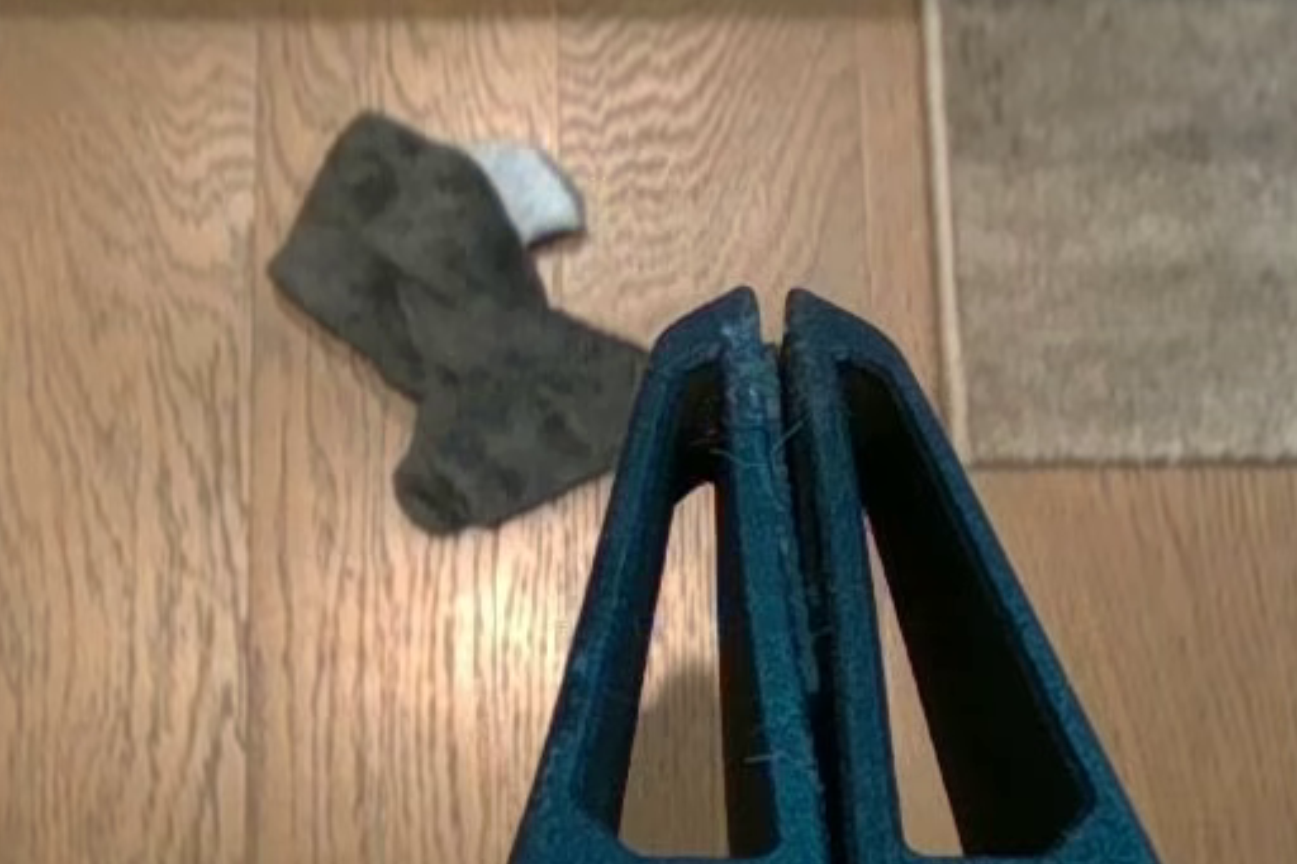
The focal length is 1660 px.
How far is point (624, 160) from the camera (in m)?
0.70
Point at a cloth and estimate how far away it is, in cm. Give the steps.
Pixel: (480, 325)
Opposite edges: (354, 116), (569, 490)
Span in the image = √((569 − 354)² + (490 − 116)²) = 431 px
Actual span ≈ 17.3 cm
Distance from the camera = focal length × actual span ÷ span in the image = 1660 × 17.3 ÷ 431 = 66.6 cm
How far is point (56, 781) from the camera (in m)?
0.66
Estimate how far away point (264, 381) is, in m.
0.68
